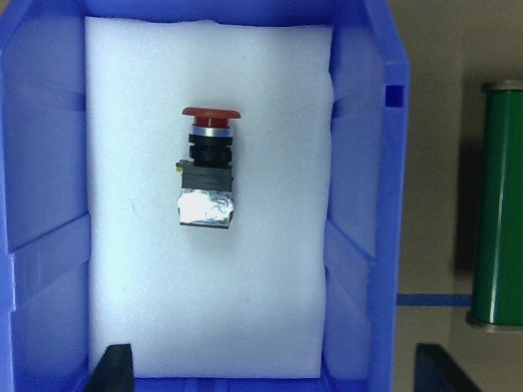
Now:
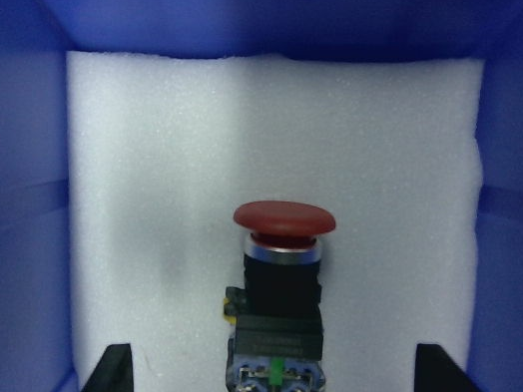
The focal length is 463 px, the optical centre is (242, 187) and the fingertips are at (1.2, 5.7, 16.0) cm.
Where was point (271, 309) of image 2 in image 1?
[203, 164]
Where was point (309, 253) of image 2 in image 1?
[225, 131]
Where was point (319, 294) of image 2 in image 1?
[231, 156]
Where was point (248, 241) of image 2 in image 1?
[191, 126]
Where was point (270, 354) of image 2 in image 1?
[202, 188]
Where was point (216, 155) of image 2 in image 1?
[174, 80]
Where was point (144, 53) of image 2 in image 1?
[130, 18]
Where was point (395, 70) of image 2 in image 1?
[281, 31]
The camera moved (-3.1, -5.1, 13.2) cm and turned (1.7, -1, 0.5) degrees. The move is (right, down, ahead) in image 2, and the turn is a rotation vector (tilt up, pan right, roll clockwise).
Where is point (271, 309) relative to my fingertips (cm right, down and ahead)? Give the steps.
Same point in image 1: (203, 164)
Lens distortion: small
Without the rotation = (203, 164) rotated by (-1.7, 1, -0.5) degrees = (211, 178)
Disparity in y = 178 - 309 = -131 px
Pixels from centre = 178 - 187 = -9 px
Depth = (focal length × move down - pixels from centre × move ahead) / disparity = (463 × (-5.1) - (-9) × 13.2) / (-131) = (-2361.3 - (-118.8)) / (-131) = -2242.5 / (-131) = 17.1 cm
Right of the camera = (x - centre x) × depth / focal length = (271 - 242) × 17.1 / 463 = 1.1 cm
Down from the camera = (y - centre y) × depth / focal length = (309 - 187) × 17.1 / 463 = 4.5 cm
From the fingertips = (right, down, depth) - fingertips = (1.1, 4.5, 17.1) - (1.2, 5.7, 16.0) = (-0.1, -1.2, 1.1) cm
Is that point where the fingertips would close? maybe
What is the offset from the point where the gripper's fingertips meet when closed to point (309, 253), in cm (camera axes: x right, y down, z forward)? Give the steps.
Same point in image 1: (225, 131)
Lens distortion: small
Without the rotation = (225, 131) rotated by (-1.7, 1, -0.5) degrees = (233, 145)
Disparity in y = 145 - 253 = -108 px
Pixels from centre = 145 - 187 = -42 px
Depth = (focal length × move down - pixels from centre × move ahead) / disparity = (463 × (-5.1) - (-42) × 13.2) / (-108) = (-2361.3 - (-554.4)) / (-108) = -1806.9 / (-108) = 16.7 cm
Right of the camera = (x - centre x) × depth / focal length = (309 - 242) × 16.7 / 463 = 2.4 cm
Down from the camera = (y - centre y) × depth / focal length = (253 - 187) × 16.7 / 463 = 2.4 cm
From the fingertips = (right, down, depth) - fingertips = (2.4, 2.4, 16.7) - (1.2, 5.7, 16.0) = (1.2, -3.3, 0.7) cm
Is that point where the fingertips would close? no
